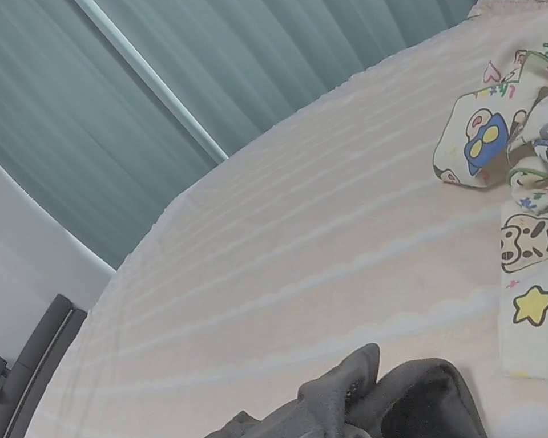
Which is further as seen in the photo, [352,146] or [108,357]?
[108,357]

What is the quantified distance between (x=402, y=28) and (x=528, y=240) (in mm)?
1364

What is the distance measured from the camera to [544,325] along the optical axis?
0.306 ft

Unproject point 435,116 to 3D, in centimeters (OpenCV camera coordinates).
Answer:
(21.6, -15.2, 37.2)

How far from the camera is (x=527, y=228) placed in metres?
0.150

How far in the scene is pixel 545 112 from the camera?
146 millimetres

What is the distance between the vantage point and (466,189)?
0.746 ft

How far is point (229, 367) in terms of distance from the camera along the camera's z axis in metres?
0.260

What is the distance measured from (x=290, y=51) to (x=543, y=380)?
1.481 meters

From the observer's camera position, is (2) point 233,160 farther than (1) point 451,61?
Yes

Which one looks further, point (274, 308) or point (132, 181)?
point (132, 181)

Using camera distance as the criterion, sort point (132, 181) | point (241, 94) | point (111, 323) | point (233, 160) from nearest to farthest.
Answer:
point (111, 323) → point (233, 160) → point (241, 94) → point (132, 181)

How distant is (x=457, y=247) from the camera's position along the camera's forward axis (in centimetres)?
18.8

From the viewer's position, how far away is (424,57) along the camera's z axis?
0.660 m

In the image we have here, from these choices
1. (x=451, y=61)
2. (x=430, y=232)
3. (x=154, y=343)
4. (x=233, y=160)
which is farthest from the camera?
(x=233, y=160)

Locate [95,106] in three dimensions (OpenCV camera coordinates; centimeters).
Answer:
(-105.3, -68.1, 163.2)

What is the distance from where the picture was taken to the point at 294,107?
145.9cm

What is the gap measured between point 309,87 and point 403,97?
3.153 feet

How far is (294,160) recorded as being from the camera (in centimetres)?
62.5

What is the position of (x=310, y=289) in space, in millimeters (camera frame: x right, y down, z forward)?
(33, 64, 266)

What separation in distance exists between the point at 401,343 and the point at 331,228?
0.568ft

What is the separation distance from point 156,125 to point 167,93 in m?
0.213

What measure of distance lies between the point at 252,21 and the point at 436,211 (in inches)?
54.23
